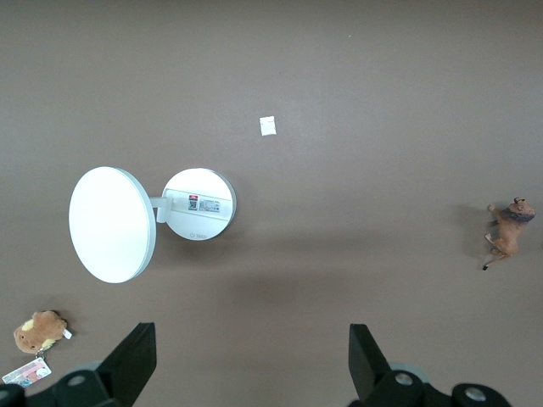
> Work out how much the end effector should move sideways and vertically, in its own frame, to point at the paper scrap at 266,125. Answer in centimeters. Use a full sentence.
To line the gripper up with the paper scrap at 266,125 in its own frame, it should move 0.3cm to the left and 16.2cm up.
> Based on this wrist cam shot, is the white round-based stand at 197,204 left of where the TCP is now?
yes
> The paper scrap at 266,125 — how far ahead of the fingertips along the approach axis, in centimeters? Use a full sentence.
The approach-axis offset between the TCP and the paper scrap at 266,125 is 39.4cm.
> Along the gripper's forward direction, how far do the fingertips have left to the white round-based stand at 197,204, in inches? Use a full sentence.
Looking down the gripper's axis, the fingertips are behind the white round-based stand at 197,204 by 14.8in.
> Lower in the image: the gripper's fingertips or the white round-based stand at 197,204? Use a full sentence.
In the image, the gripper's fingertips appear lower than the white round-based stand at 197,204.
